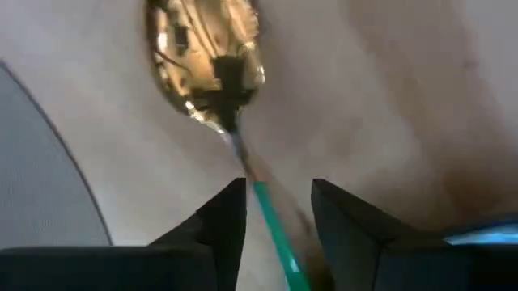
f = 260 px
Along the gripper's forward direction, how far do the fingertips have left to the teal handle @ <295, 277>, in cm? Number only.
1.0

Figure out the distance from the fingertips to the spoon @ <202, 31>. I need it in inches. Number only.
2.7

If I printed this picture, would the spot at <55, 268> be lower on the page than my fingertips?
yes

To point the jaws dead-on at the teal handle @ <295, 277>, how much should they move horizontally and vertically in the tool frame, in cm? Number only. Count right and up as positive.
[1.0, -5.8]

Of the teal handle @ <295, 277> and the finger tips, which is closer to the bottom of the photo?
the teal handle @ <295, 277>

